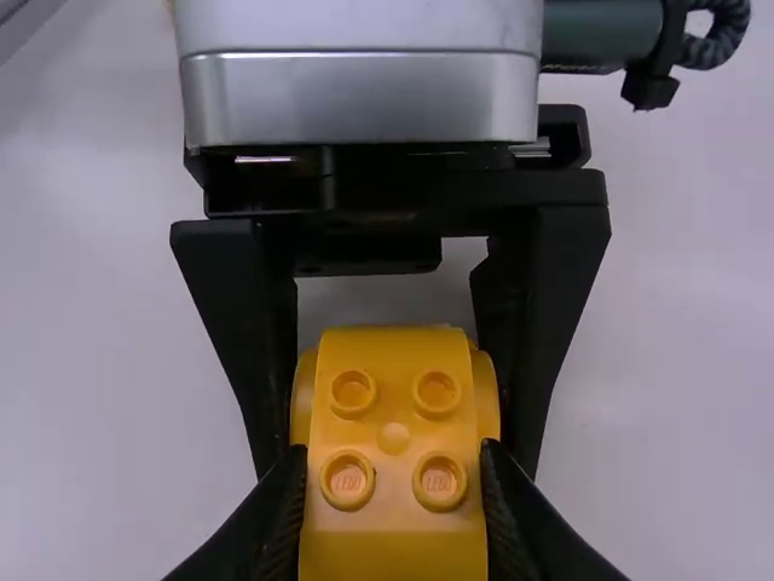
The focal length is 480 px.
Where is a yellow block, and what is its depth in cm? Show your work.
Position in the image: (396, 408)
Edges: (308, 454), (478, 454)
Apparent size = 478 - 308 = 170 px
Actual size ~ 3.2 cm
Depth = focal length * actual size / apparent size = 480 * 3.2 / 170 = 9.0 cm
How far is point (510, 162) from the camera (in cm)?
11.0
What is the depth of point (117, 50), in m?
0.32
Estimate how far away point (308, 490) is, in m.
0.09
